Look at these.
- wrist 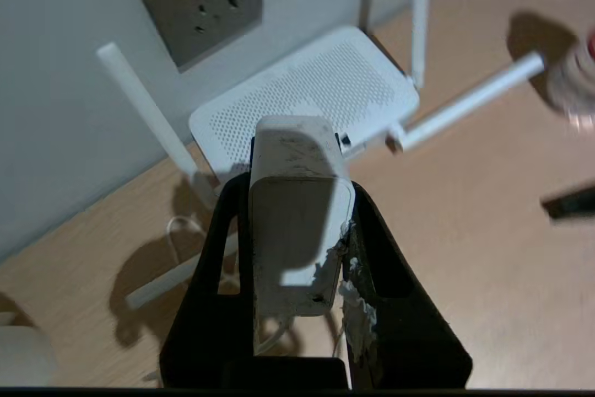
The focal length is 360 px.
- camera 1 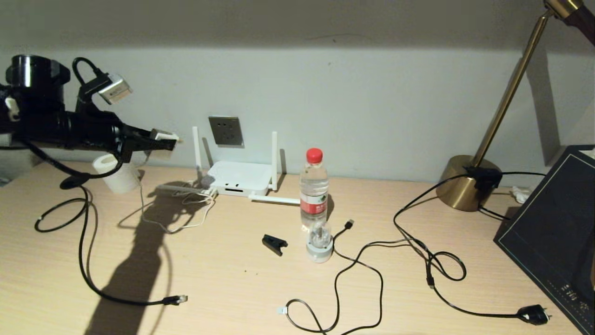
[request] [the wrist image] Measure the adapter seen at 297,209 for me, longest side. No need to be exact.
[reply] The overall length of the adapter seen at 297,209 works out to 7 cm.
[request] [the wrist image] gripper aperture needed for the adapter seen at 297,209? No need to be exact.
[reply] For the adapter seen at 297,209, the width is 3 cm.
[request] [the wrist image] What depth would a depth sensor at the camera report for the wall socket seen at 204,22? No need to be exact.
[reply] The camera sees the wall socket seen at 204,22 at a depth of 26 cm.
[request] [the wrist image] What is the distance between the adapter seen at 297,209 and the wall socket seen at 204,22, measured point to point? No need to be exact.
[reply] Going straight from the adapter seen at 297,209 to the wall socket seen at 204,22 covers 22 cm.
